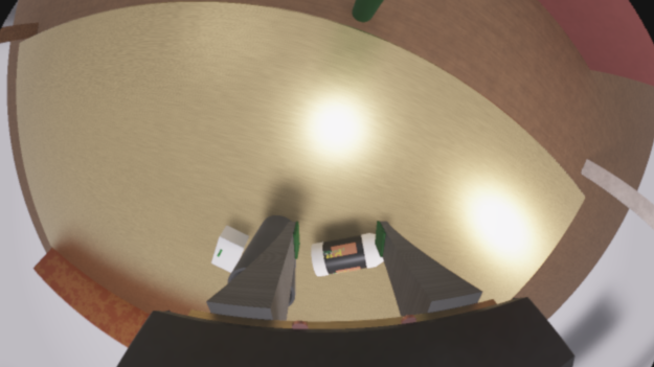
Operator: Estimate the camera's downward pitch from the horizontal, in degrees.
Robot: about 66°
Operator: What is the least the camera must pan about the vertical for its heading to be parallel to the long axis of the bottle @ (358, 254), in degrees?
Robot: about 75°
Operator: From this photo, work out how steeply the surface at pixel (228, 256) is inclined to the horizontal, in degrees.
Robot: about 0°
